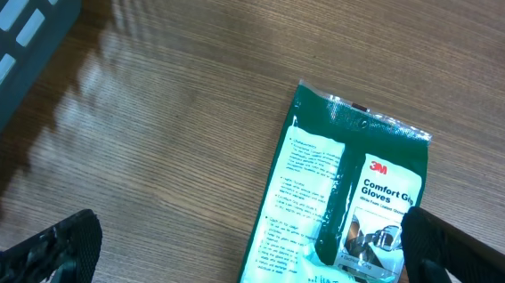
lateral move to align with the green glove pack ... right 0.08m
the green glove pack depth from viewpoint ... 0.24m
